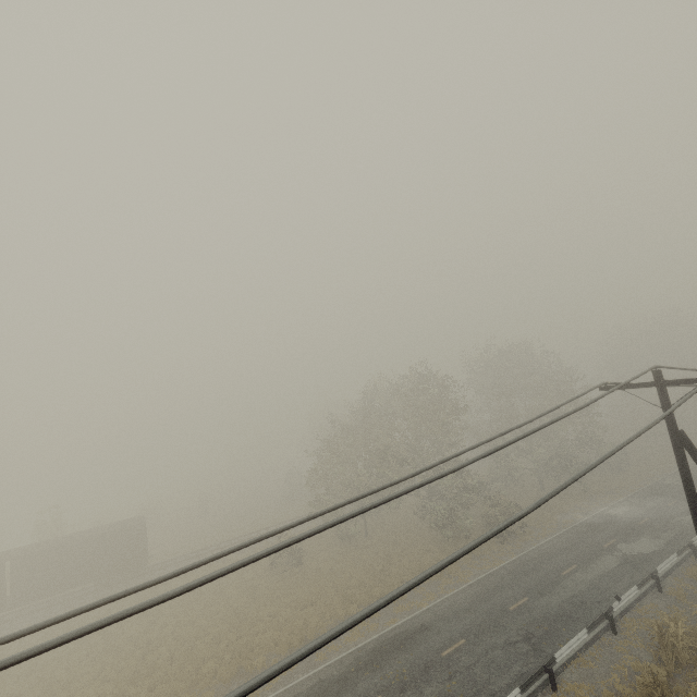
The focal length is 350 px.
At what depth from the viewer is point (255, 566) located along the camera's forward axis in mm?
30266

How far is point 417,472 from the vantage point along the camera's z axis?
6625 millimetres

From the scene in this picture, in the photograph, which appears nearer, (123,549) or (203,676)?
(203,676)

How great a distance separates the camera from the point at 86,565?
96.0ft

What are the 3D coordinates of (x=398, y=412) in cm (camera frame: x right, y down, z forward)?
(476, 612, 3347)

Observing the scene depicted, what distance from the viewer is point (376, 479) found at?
31.7 meters

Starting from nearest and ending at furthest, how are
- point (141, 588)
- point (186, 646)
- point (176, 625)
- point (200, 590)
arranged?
point (141, 588) → point (186, 646) → point (176, 625) → point (200, 590)

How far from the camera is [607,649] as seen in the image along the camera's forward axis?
15812 millimetres

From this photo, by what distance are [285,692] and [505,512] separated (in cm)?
1981

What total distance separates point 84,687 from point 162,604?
837 cm

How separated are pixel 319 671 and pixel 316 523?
888 inches

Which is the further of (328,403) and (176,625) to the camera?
(328,403)

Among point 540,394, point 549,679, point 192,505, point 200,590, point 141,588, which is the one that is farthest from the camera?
point 192,505

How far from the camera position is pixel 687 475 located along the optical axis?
30.0 feet

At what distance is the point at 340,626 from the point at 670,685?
785 inches

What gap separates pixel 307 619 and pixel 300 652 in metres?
23.6

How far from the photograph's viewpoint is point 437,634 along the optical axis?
18203mm

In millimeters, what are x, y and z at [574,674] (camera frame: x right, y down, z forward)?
(9575, 13820, 14766)

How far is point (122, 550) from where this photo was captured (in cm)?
3069
